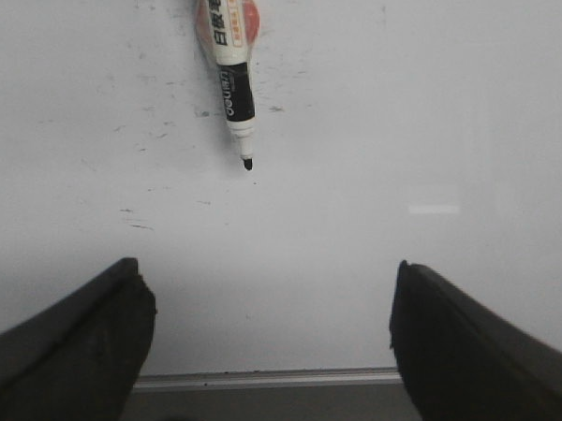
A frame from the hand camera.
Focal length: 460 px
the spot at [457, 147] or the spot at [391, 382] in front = spot at [457, 147]
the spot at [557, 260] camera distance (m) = 0.305
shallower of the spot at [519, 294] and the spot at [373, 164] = spot at [373, 164]
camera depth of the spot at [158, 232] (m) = 0.287
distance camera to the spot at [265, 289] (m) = 0.315
